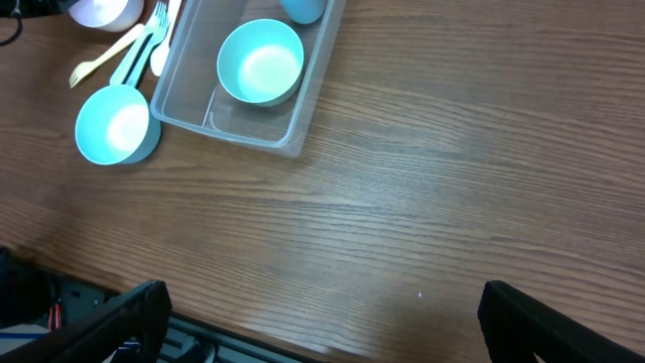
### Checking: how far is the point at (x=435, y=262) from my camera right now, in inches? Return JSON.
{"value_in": 15.7}

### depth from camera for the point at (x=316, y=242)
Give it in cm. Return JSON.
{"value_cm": 43.0}

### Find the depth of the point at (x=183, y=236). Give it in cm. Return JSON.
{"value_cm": 46.5}

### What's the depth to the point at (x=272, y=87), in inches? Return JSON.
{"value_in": 18.7}

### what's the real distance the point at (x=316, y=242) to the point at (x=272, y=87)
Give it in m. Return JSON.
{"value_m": 0.230}

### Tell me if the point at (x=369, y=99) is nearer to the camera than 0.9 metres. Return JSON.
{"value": true}

